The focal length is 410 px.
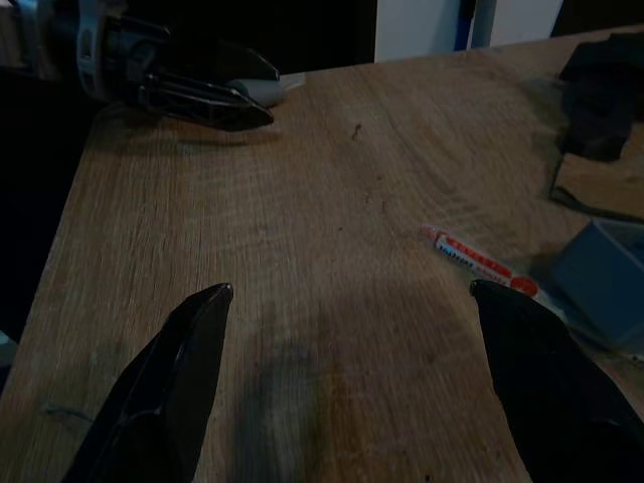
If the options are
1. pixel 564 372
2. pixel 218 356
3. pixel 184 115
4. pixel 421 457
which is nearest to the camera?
pixel 564 372

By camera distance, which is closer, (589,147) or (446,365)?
(446,365)

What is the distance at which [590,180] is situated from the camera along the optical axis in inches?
8.85

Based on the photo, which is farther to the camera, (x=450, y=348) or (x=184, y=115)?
(x=184, y=115)

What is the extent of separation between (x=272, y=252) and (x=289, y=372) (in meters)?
0.07

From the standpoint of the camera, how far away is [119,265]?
8.01 inches

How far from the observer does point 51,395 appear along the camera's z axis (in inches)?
6.12

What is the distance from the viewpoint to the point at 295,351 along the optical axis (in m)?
0.17

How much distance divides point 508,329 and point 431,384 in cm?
7.1

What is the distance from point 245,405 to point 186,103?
194mm

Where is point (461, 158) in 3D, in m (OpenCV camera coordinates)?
(0.086, -0.047, 0.251)

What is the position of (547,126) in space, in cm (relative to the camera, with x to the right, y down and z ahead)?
(15.0, -7.2, 27.1)

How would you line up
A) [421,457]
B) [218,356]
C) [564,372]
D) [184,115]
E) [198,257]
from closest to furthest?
[564,372] < [218,356] < [421,457] < [198,257] < [184,115]

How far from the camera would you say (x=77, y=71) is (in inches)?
10.50

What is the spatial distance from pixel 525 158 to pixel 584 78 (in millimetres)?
91

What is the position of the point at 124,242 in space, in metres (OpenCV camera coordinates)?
(-0.102, 0.003, 0.215)

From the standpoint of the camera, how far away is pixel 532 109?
0.29 meters

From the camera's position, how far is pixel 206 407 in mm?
89

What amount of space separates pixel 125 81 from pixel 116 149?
0.05 m

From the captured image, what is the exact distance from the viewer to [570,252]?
167 mm

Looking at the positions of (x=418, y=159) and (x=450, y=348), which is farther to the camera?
(x=418, y=159)

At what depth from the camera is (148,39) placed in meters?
0.26

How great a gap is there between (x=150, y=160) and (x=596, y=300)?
0.25 metres
